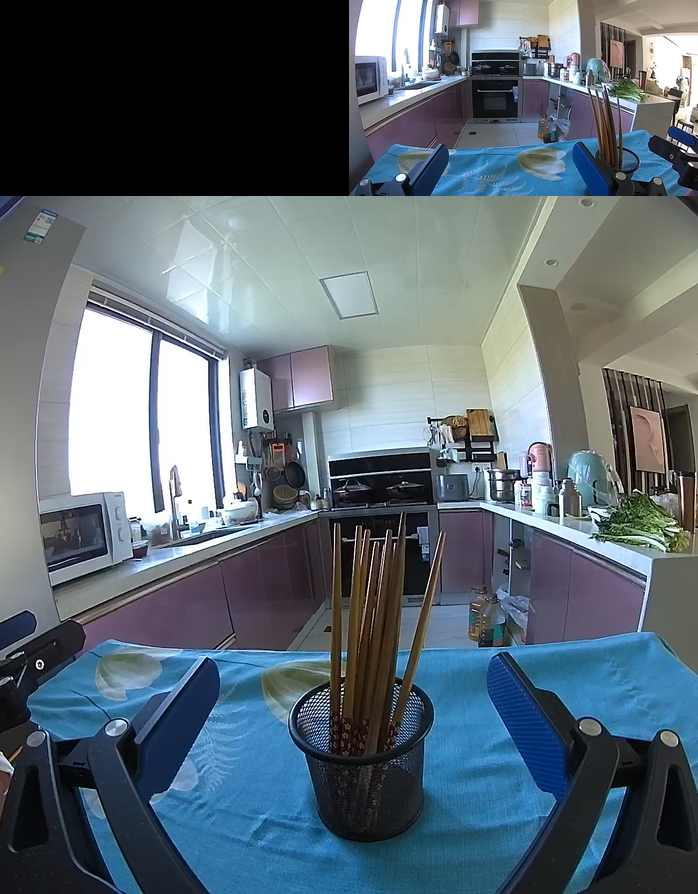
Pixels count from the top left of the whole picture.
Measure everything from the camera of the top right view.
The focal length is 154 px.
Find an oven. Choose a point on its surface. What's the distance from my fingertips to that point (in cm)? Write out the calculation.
Where the fingertips would meet: at (510, 140), depth ≈ 13.1 cm
Oven: at (495, 99), depth ≈ 253.3 cm
Ahead = object depth - fingertip depth = 253.3 - 13.1 = 240.2 cm
Right of the fingertips ≈ -24.6 cm
Down from the fingertips ≈ -5.2 cm
Distance = √(ahead² + right² + down²) = √(240.2² + (-24.6)² + (-5.2)²) = 241.5 cm
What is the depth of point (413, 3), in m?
1.556
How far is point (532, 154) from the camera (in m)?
0.384
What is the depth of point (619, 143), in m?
0.236
